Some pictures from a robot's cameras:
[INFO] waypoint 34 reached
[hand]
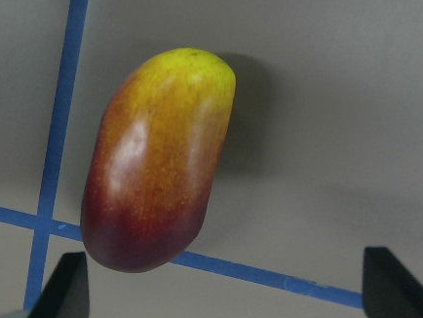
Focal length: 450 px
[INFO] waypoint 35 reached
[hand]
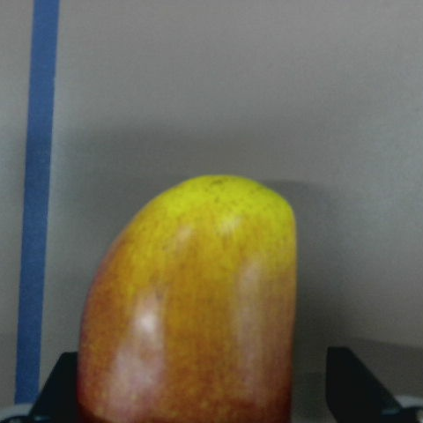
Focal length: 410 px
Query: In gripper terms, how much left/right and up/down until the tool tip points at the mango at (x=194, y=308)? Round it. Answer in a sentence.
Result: For the TCP to aim directly at the mango at (x=194, y=308), the required in-plane correction is 1 cm to the left and 4 cm up.
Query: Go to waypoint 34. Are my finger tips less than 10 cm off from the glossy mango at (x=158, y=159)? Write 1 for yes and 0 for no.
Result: 1
